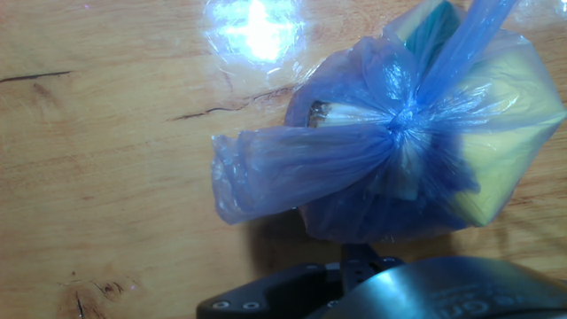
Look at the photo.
Depth ordering question: pixel (471, 143) in front of pixel (309, 72) relative to the camera?
yep
What's the range from the camera to pixel (366, 71)? Answer in cm.
32.1
Of the two, pixel (83, 69) and pixel (398, 115), which is closest to the camera?
pixel (398, 115)
how far pixel (366, 71) from pixel (398, 115)
Answer in cm.
4.6
Need depth of pixel (116, 120) from the camera. Answer in cm.
40.2
Tell me the distance between pixel (309, 72) and pixel (471, 143). Answer in cm.
16.9
Give the depth of pixel (461, 196) relative to the camera. Answer in cm.
32.8
